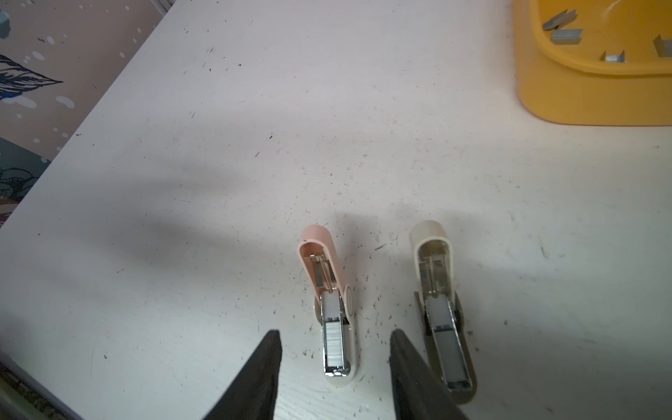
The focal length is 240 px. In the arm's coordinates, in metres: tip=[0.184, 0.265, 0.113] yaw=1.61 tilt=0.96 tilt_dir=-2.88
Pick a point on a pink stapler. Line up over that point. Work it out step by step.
Pink stapler: pixel (333, 316)
Where the gripper would land: (372, 335)
Gap right in the picture ≈ -0.026 m
Gap up in the picture ≈ 0.013 m
Picture right, in the arm's axes = (cos(yaw), sin(yaw)) = (cos(1.61), sin(1.61)) = (-0.039, 0.999)
Picture up, in the arm's axes = (-sin(yaw), cos(yaw)) = (-0.999, -0.039)
Move = gap right × picture right + gap up × picture up = -0.026 × (-0.039, 0.999) + 0.013 × (-0.999, -0.039) = (-0.012, -0.026) m
Target = tip + move = (0.184, 0.265) + (-0.012, -0.026) = (0.172, 0.239) m
Distance to move = √((-0.012)² + (-0.026)²) = 0.029 m
Lined up before moving (within 0.02 m)? 0.029 ≥ 0.02, so no
